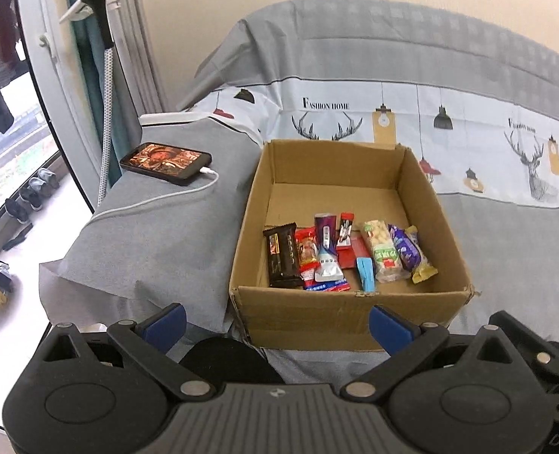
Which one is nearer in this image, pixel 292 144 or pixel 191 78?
pixel 292 144

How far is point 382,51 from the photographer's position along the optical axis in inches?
23.95

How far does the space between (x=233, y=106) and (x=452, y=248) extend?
0.535 metres

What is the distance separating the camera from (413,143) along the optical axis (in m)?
0.645

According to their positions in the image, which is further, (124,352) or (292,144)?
(292,144)

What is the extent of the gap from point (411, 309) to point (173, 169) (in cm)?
37.2

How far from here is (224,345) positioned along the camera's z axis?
34.5 centimetres

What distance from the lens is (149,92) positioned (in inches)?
34.81

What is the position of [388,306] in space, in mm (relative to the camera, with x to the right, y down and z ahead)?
(118, 85, 279)

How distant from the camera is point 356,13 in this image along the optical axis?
0.581 m

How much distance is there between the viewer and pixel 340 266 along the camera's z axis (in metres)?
0.411

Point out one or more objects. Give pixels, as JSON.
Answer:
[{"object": "white cable", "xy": [163, 196]}]

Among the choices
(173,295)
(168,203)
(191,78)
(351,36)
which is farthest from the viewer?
(191,78)

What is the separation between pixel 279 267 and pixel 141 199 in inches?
8.75

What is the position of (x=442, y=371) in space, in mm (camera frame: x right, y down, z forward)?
(44, 38, 59)

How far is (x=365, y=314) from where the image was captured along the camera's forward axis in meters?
0.292

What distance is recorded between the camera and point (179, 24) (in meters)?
0.783

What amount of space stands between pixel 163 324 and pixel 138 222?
26.1 cm
